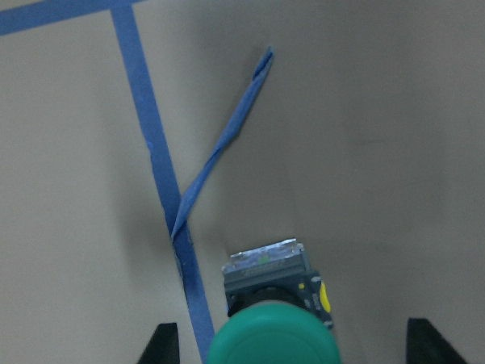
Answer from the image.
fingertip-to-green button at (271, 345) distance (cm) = 6.1
